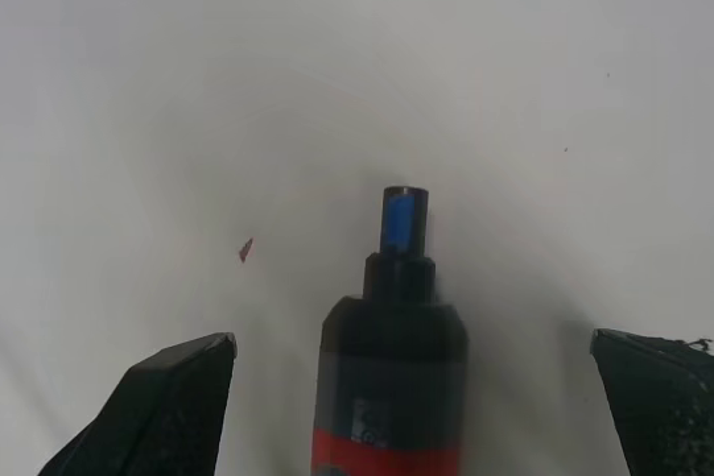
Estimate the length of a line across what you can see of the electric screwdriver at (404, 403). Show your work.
True size: about 3.3 cm
Opposite edges: (316, 397), (463, 408)
Size in pixels = sqrt((463 - 316)^2 + (408 - 397)^2) = 147 px
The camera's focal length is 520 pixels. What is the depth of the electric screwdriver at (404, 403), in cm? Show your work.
Depth = focal length * true size / size in pixels = 520 * 3.3 / 147 = 11.7 cm
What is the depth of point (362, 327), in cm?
11.1
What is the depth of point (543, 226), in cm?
12.2
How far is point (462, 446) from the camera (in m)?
0.128
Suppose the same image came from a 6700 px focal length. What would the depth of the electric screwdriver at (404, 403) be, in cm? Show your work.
Depth = focal length * true size / size in pixels = 6700 * 3.3 / 147 = 150.4 cm
